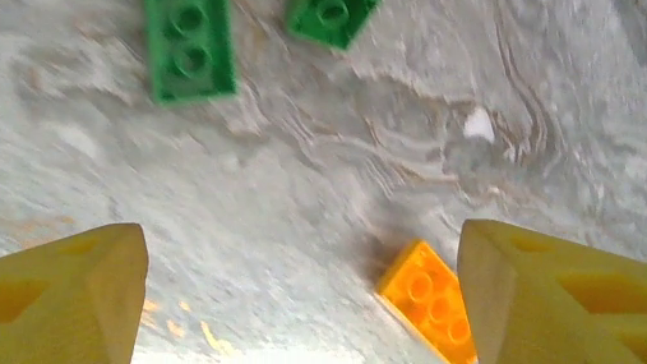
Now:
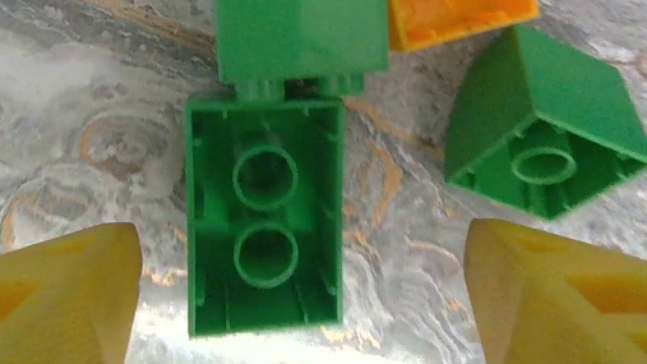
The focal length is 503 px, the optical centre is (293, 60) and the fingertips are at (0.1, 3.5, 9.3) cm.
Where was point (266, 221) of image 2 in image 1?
[193, 44]
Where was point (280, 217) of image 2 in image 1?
[200, 43]
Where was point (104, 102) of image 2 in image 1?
out of view
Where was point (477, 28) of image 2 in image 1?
out of view
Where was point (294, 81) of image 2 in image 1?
out of view
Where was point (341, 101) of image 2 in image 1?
out of view
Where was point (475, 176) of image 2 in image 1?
[301, 25]
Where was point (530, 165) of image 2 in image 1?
[327, 15]
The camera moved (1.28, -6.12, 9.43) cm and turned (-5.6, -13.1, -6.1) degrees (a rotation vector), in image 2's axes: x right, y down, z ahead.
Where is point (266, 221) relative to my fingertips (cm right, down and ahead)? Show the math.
Same point in image 1: (193, 44)
Lens distortion: small
Corrected for the turn = (193, 44) rotated by (5.6, 13.1, 6.1) degrees = (314, -9)
Shift in y = -9 - 221 = -230 px
Pixels from centre = -9 - 60 = -69 px
Depth = (focal length * move down - pixels from centre * move ahead) / shift = (503 * (-6.12) - (-69) * 9.43) / (-230) = (-3078.36 - (-650.67)) / (-230) = -2427.69 / (-230) = 10.6 cm
Right of the camera = (x - centre x) * depth / focal length = (266 - 293) * 10.6 / 503 = -0.6 cm
Down from the camera = (y - centre y) * depth / focal length = (221 - 60) * 10.6 / 503 = 3.4 cm
From the fingertips = (right, down, depth) - fingertips = (-0.6, 3.4, 10.6) - (0.1, 3.5, 9.3) = (-0.7, -0.1, 1.3) cm
Between the fingers? maybe
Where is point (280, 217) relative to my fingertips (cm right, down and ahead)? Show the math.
Same point in image 1: (200, 43)
Lens distortion: small
Corrected for the turn = (200, 43) rotated by (5.6, 13.1, 6.1) degrees = (321, -10)
Shift in y = -10 - 217 = -227 px
Pixels from centre = -10 - 60 = -70 px
Depth = (focal length * move down - pixels from centre * move ahead) / shift = (503 * (-6.12) - (-70) * 9.43) / (-227) = (-3078.36 - (-660.1)) / (-227) = -2418.26 / (-227) = 10.7 cm
Right of the camera = (x - centre x) * depth / focal length = (280 - 293) * 10.7 / 503 = -0.3 cm
Down from the camera = (y - centre y) * depth / focal length = (217 - 60) * 10.7 / 503 = 3.3 cm
From the fingertips = (right, down, depth) - fingertips = (-0.3, 3.3, 10.7) - (0.1, 3.5, 9.3) = (-0.4, -0.2, 1.4) cm
Between the fingers? maybe
